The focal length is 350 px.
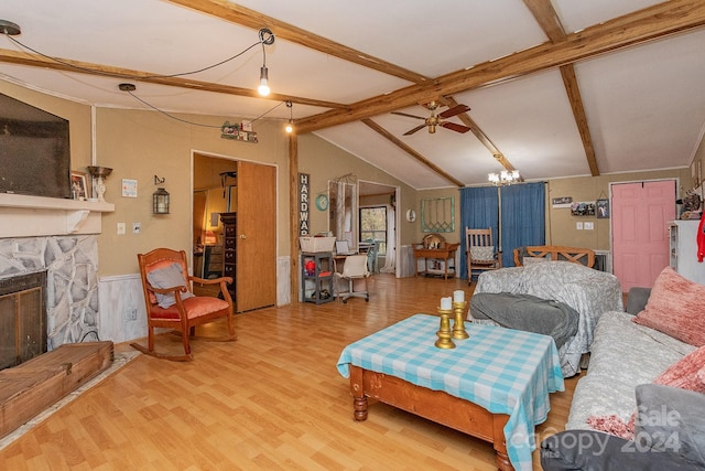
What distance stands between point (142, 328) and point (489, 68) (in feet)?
15.1

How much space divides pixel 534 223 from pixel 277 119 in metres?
5.42

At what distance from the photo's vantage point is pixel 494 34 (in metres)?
2.92

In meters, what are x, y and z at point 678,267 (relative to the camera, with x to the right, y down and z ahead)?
(3.31, 0.33, 3.58)

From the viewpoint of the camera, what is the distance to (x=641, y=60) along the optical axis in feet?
10.8

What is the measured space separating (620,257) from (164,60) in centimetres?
747

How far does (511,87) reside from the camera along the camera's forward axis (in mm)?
4012

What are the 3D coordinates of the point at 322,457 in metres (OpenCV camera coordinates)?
(-0.16, 1.14, 1.81)

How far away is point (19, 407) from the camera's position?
2059mm

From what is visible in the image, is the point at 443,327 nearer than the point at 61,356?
Yes

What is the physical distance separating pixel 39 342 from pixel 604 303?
4763 millimetres

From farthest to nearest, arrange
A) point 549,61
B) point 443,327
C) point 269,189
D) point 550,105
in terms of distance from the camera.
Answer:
point 269,189 → point 550,105 → point 549,61 → point 443,327

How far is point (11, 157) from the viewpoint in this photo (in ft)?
8.15

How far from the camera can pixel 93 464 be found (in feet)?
5.80

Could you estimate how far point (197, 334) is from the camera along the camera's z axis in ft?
12.7

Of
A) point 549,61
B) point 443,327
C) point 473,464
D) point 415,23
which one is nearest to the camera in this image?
point 473,464

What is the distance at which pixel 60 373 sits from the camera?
7.86ft

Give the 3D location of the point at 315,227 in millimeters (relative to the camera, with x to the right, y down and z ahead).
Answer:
(-616, -129, 5863)

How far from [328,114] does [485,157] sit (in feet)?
9.74

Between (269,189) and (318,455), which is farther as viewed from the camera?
(269,189)

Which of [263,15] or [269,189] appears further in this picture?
[269,189]

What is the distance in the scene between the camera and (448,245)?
8.05 meters

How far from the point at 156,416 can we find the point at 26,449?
0.61 m
